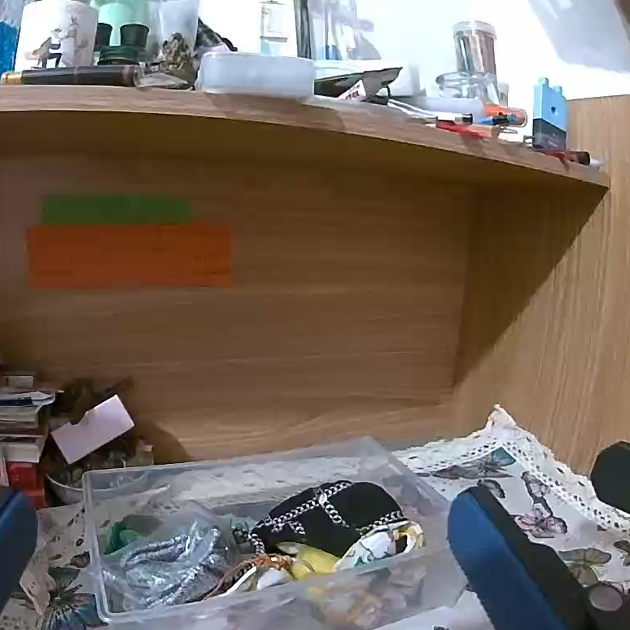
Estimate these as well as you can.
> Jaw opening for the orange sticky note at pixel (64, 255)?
Close to 0.063 m.
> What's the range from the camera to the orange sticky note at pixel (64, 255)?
Estimated at 0.459 m.
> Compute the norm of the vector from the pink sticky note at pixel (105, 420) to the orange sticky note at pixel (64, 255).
Best guess: 0.164 m.
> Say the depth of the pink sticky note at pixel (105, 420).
About 0.440 m.
